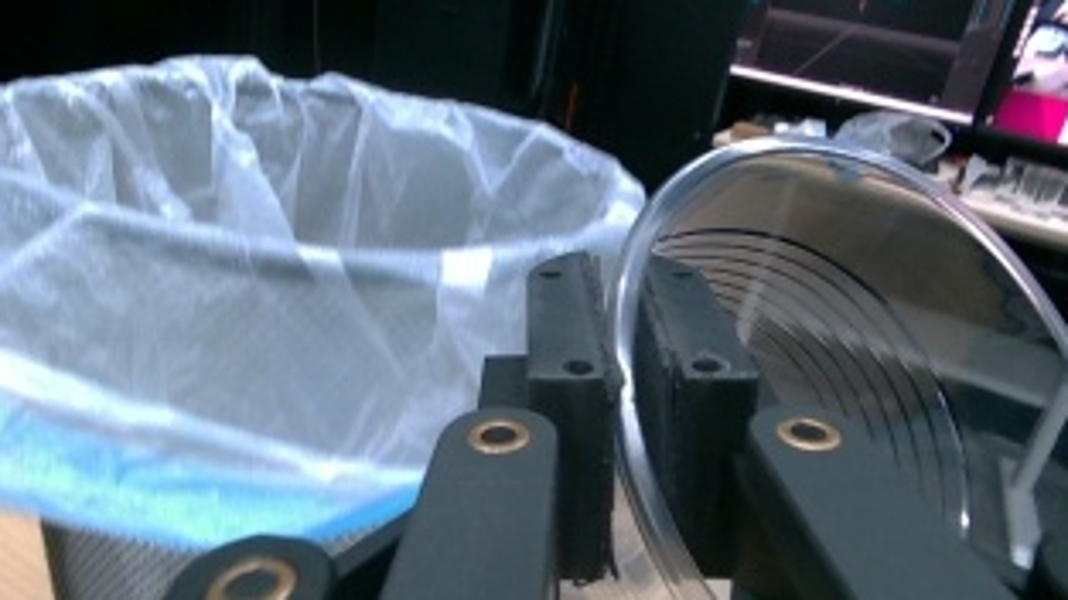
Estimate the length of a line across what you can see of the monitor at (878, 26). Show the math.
Real size ~ 53.9 cm
Edges: (753, 5), (1005, 48)
Apparent size = sqrt((1005 - 753)**2 + (48 - 5)**2) = 256 px
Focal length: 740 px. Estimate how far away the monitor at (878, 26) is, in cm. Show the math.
Depth = focal length * real size / apparent size = 740 * 53.9 / 256 = 155.8 cm
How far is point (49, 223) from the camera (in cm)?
17.6
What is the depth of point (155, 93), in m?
0.324
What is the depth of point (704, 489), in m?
0.078
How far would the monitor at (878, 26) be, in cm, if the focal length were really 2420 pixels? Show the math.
Depth = focal length * real size / apparent size = 2420 * 53.9 / 256 = 509.5 cm
